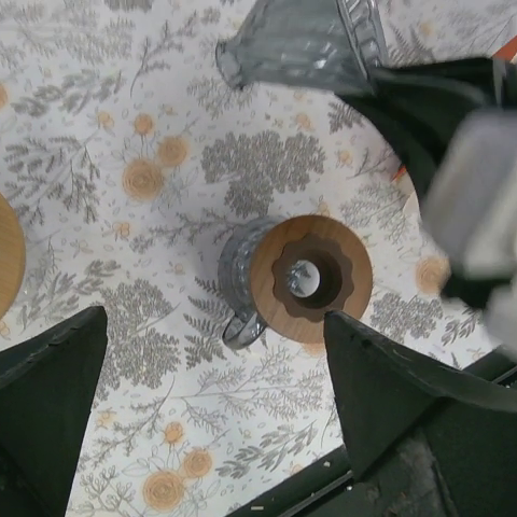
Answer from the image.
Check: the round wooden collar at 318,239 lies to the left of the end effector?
no
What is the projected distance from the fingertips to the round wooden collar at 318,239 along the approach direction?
Approx. 143 millimetres.
